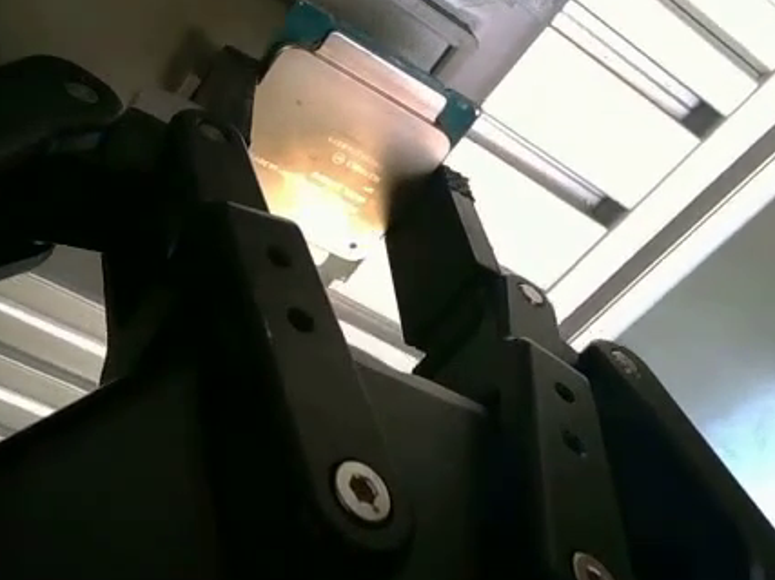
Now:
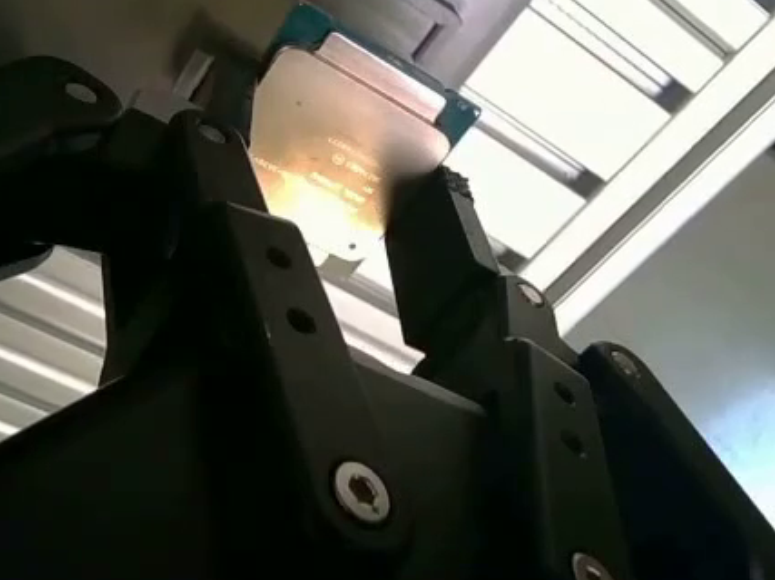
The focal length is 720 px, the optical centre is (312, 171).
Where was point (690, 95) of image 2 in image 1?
[721, 118]
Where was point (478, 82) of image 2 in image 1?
[493, 105]
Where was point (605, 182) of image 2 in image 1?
[627, 210]
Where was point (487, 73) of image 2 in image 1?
[503, 94]
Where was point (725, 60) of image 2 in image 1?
[759, 82]
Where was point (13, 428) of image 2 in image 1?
out of view
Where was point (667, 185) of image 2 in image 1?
[693, 213]
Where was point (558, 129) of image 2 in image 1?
[578, 154]
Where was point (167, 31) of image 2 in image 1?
[159, 51]
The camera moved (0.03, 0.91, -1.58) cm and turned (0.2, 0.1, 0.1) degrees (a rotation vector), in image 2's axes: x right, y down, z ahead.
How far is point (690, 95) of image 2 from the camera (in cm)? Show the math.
In image 1: (721, 118)
Lens distortion: small
Corrected for the turn = (721, 118) rotated by (-0.2, -0.1, -0.1) degrees = (719, 120)
Shift in x = 719 - 690 = 29 px
Pixels from centre = 719 - 312 = 407 px
Depth = (focal length * move right - pixels from centre * move ahead) / shift = (720 * 0.03 - 407 * (-1.58)) / 29 = (21.6 - (-643.06)) / 29 = 664.66 / 29 = 22.9 cm
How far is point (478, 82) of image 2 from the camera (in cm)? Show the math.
In image 1: (493, 105)
Lens distortion: small
Corrected for the turn = (493, 105) rotated by (-0.2, -0.1, -0.1) degrees = (491, 107)
Shift in y = 107 - 82 = 25 px
Pixels from centre = 107 - 171 = -64 px
Depth = (focal length * move down - pixels from centre * move ahead) / shift = (720 * 0.91 - (-64) * (-1.58)) / 25 = (655.2 - 101.12) / 25 = 554.08 / 25 = 22.2 cm
